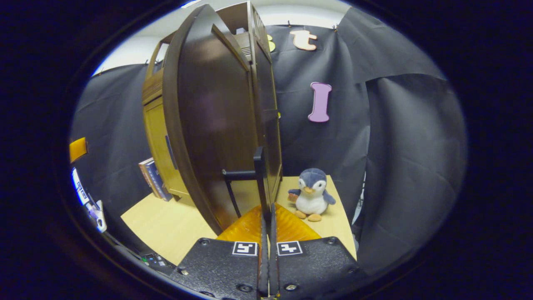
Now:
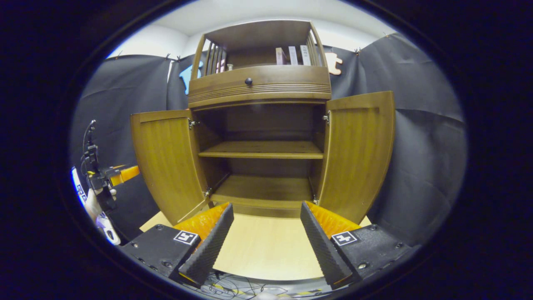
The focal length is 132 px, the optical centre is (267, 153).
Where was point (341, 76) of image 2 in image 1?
[317, 51]
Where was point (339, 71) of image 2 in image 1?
[313, 46]
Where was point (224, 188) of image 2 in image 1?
hidden
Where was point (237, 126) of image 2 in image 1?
hidden
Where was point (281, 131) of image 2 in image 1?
hidden
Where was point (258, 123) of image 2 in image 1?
hidden
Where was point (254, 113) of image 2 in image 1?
hidden
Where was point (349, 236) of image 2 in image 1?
on the gripper
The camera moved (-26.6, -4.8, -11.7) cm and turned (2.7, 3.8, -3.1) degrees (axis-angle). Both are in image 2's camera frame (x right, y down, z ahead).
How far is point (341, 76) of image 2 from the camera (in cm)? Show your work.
Same point in image 1: (317, 51)
Lens distortion: too large to triangulate
Estimated depth ≈ 79.2 cm
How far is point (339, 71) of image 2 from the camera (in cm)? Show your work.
Same point in image 1: (313, 46)
Lens distortion: too large to triangulate
Estimated depth ≈ 77.6 cm
